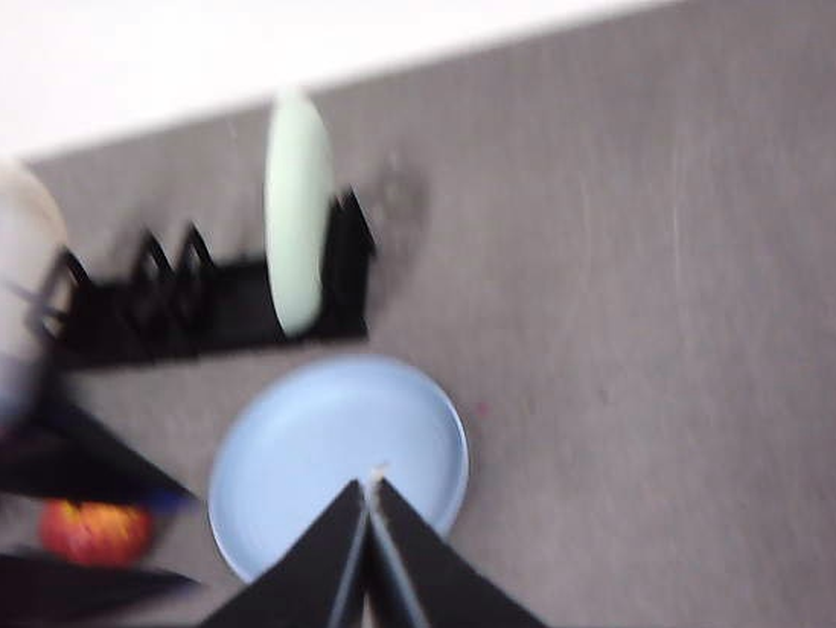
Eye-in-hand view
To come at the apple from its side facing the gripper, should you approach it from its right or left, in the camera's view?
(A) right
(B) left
(A) right

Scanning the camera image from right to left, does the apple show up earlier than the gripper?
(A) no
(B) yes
(A) no

